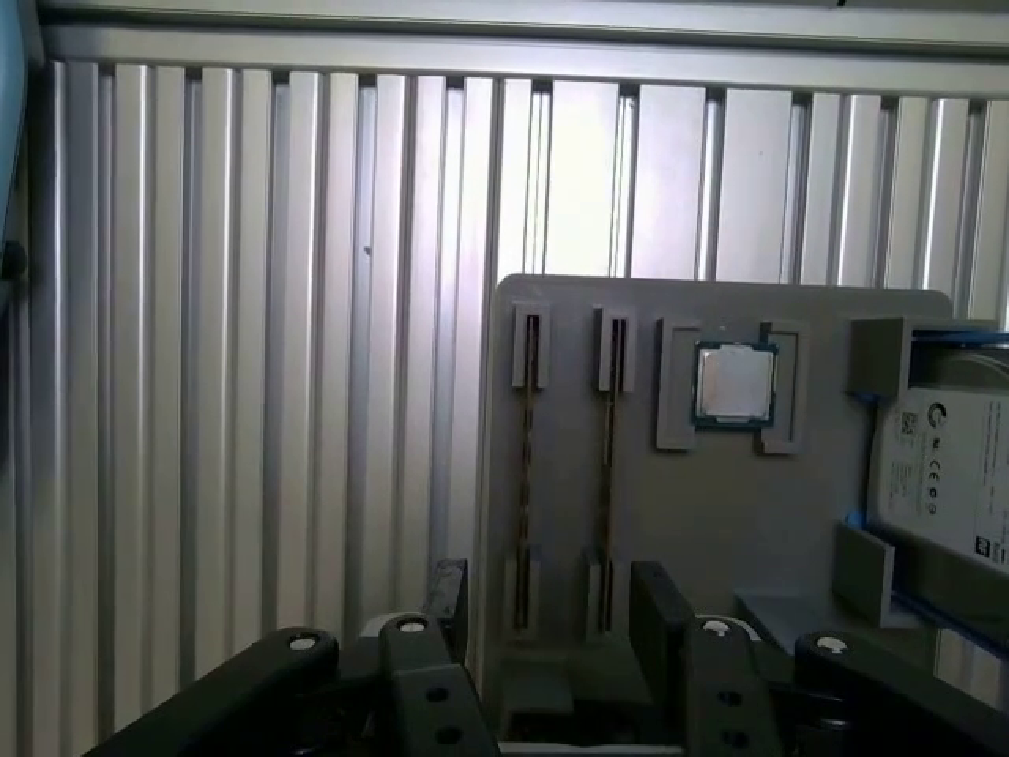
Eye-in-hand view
- is the processor chip at (733, 382) thinner than 2 in across
Return a boolean.
- true
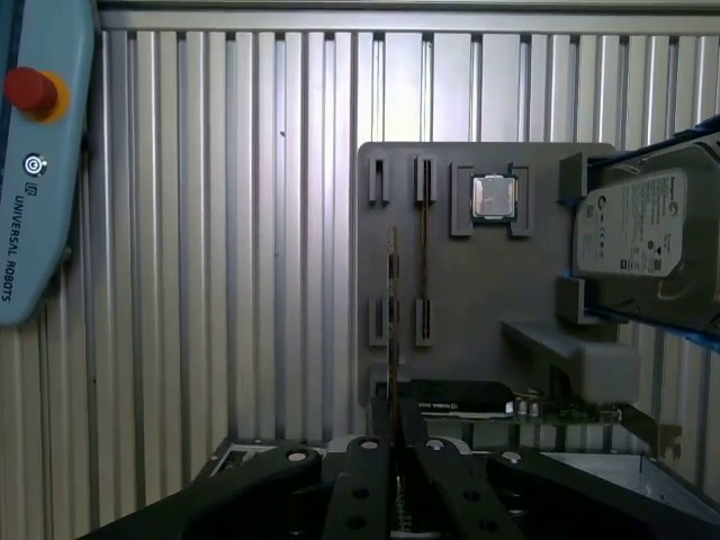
- is the square silver processor chip at (493, 190) thinner than 3 in across
Return a boolean.
- true
